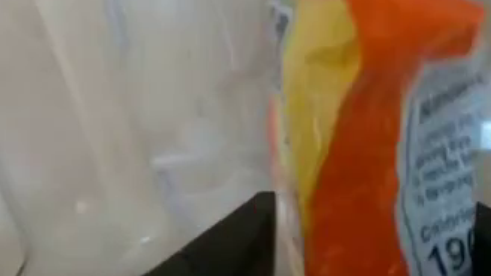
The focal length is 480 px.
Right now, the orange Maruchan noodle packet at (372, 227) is 0.04 m from the gripper tips.
